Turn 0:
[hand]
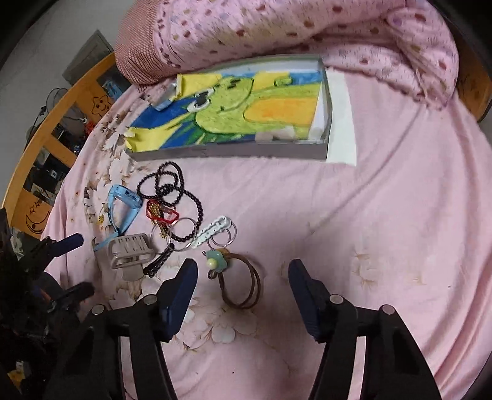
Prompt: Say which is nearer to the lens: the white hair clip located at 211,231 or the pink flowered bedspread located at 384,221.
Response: pink flowered bedspread

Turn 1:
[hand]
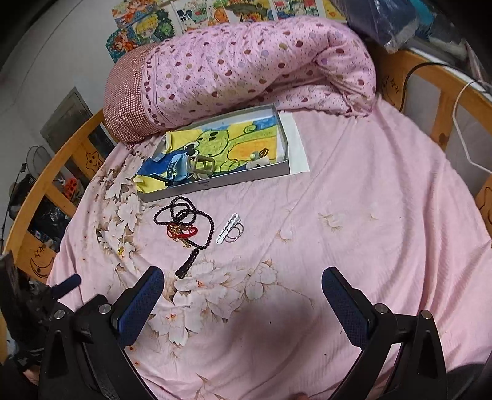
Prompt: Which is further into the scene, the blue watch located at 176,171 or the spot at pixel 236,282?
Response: blue watch located at 176,171

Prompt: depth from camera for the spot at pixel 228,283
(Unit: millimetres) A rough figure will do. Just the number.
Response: 251

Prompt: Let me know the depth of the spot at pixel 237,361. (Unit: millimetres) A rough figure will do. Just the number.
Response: 184

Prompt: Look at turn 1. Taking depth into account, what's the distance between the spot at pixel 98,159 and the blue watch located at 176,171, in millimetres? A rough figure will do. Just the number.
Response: 520

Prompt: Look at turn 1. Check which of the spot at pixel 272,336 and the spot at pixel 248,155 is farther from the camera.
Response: spot at pixel 248,155

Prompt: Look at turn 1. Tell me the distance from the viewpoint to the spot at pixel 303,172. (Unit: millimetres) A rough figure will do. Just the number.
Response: 330

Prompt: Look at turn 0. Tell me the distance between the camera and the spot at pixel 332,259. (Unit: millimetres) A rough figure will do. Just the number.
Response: 157

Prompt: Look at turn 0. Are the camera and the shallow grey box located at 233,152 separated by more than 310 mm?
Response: no

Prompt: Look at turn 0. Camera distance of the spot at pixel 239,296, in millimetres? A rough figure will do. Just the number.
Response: 171

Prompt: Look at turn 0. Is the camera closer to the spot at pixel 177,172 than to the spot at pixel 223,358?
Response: no

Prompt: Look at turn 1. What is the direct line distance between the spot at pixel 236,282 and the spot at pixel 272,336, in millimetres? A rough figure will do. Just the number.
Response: 89

